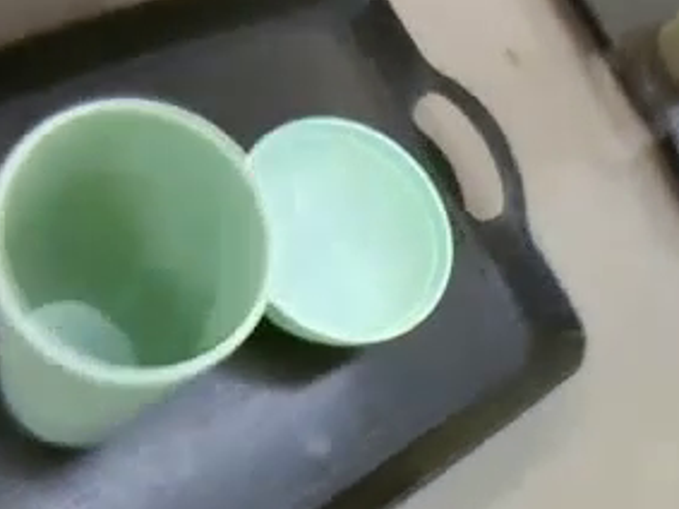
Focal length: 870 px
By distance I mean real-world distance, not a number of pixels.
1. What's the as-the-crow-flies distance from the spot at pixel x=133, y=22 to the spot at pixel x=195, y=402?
199 millimeters
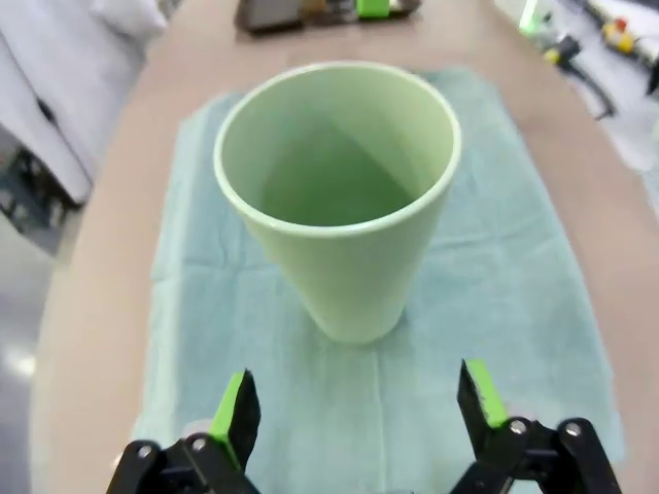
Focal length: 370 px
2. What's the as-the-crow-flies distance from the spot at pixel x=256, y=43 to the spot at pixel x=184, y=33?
174 millimeters
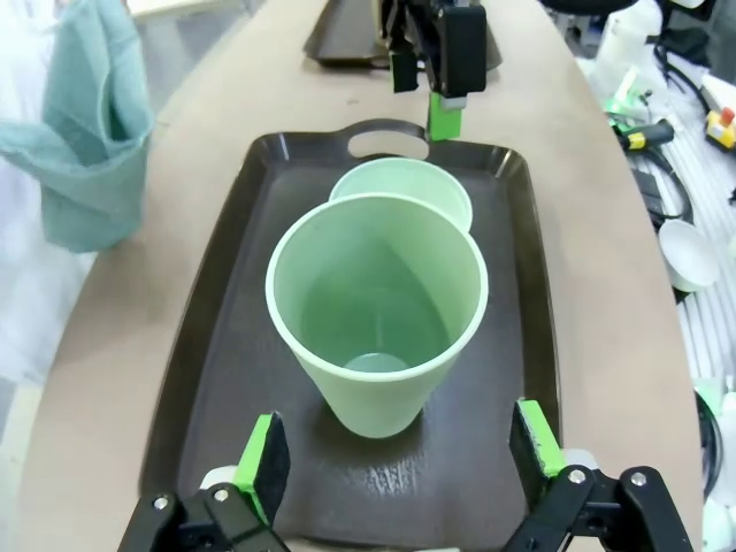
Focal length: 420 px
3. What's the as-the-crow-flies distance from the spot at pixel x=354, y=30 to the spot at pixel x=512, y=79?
276 millimeters
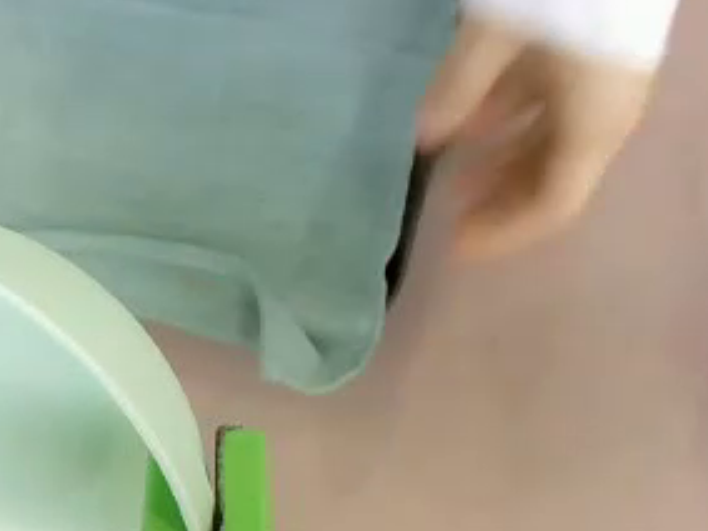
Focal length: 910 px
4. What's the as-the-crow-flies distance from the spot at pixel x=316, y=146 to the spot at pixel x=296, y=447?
156 millimeters
